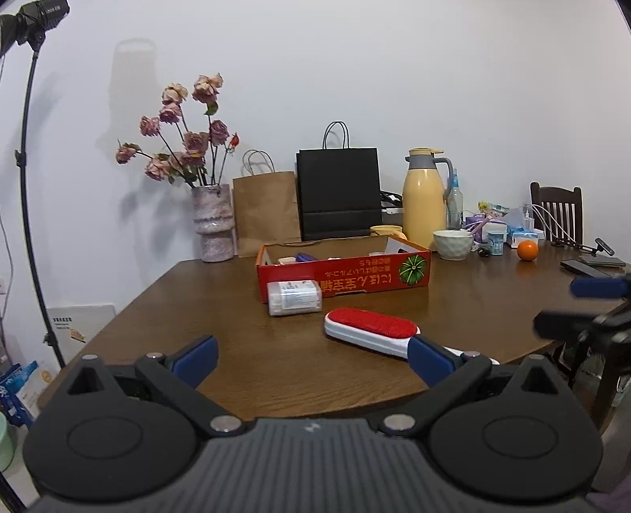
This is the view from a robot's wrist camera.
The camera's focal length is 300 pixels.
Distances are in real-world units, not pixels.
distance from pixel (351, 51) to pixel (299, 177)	552mm
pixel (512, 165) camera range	1086mm
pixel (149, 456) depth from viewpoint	42mm
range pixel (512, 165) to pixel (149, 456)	1468mm
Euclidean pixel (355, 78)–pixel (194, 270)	855mm
